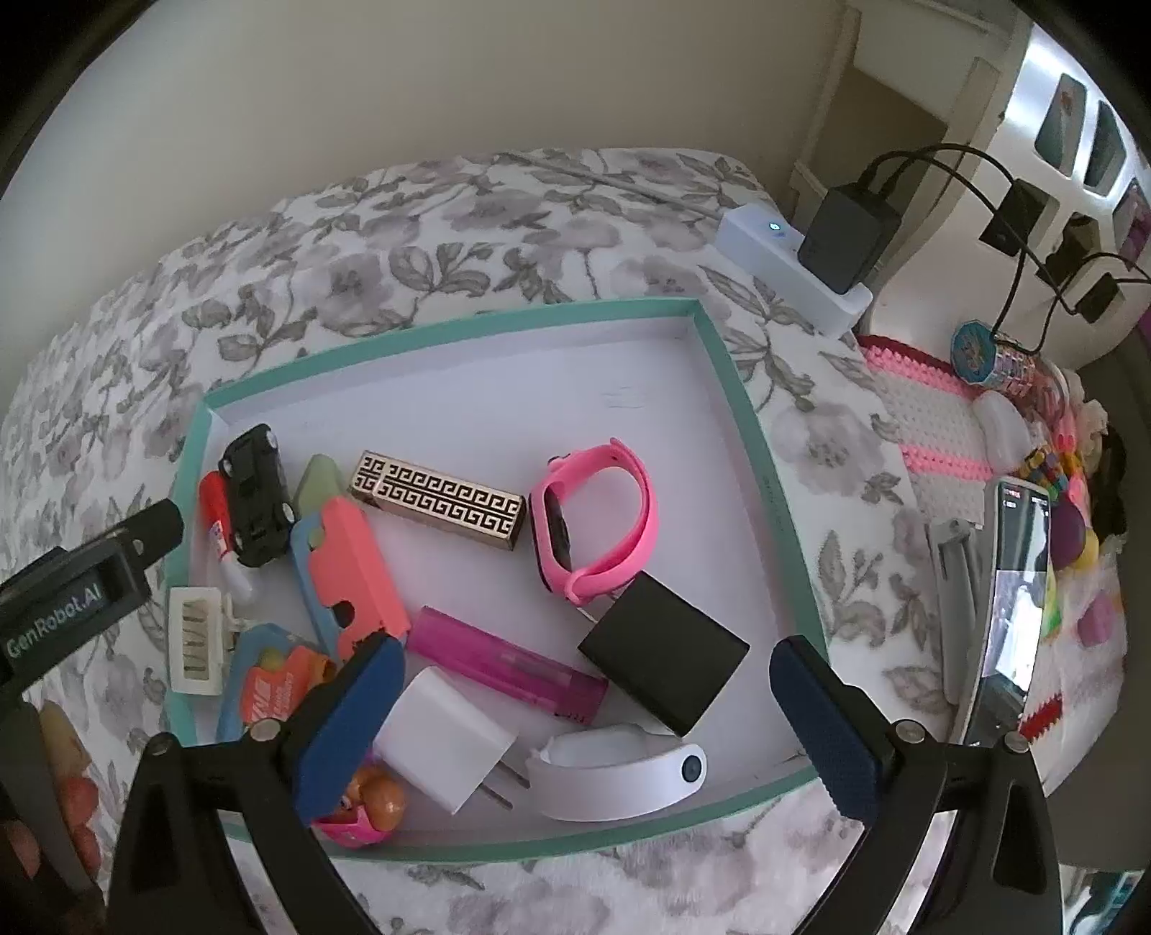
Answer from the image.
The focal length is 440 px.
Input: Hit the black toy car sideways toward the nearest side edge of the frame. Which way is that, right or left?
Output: Left
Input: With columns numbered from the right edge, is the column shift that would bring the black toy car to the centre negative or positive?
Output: Negative
